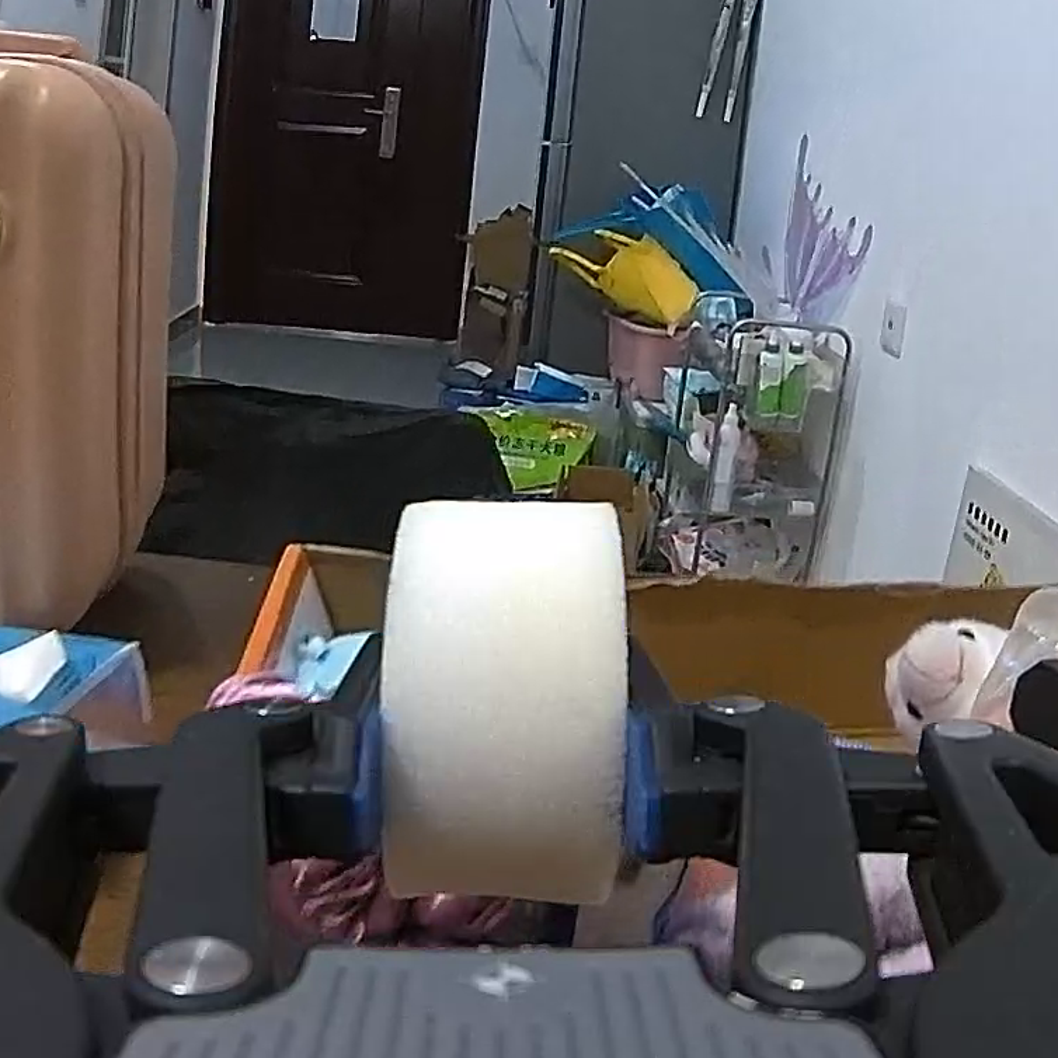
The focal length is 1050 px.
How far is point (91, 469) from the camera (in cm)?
38.2
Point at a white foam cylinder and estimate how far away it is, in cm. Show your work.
Position in the image: (508, 615)
Edges: (380, 702), (626, 702)
Span in the image = 626 − 380 = 246 px
Physical span ≈ 2.9 cm
Depth = focal length × physical span ÷ span in the image = 1050 × 2.9 ÷ 246 = 12.4 cm
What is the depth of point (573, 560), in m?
0.130
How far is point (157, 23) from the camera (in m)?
3.687
